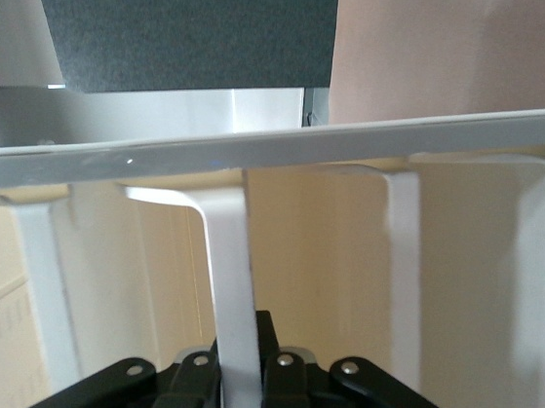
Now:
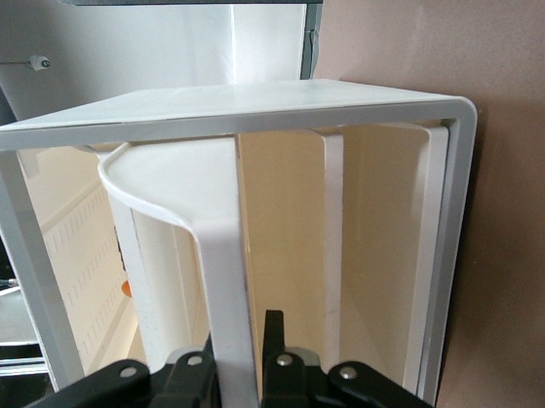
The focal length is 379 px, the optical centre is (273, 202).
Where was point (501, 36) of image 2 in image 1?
out of view
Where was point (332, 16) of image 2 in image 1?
[345, 73]
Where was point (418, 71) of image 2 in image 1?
[483, 103]
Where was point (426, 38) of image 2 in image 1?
[493, 59]
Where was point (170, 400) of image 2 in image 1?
on the gripper
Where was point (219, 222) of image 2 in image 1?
moved
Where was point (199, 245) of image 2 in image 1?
moved
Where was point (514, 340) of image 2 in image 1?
out of view
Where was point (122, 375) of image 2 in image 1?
on the gripper
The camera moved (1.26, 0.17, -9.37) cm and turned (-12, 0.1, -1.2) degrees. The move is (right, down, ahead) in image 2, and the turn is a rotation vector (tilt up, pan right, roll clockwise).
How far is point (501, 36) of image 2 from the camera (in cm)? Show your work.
In image 1: out of view, so can't triangulate
Depth by eye ≈ 21.4 cm
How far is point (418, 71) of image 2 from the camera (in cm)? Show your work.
In image 1: (483, 103)
Lens distortion: small
Corrected for the turn = (483, 103) rotated by (12, -0.1, 1.2) degrees = (502, 17)
Disparity in x = 502 − 418 = 84 px
Pixels from centre = 502 − 273 = 229 px
Depth = (focal length × move right − pixels from centre × move ahead) ÷ disparity = (379 × 1.26 − 229 × (-9.37)) ÷ 84 = (477.54 − (-2145.73)) ÷ 84 = 2623.27 ÷ 84 = 31.2 cm
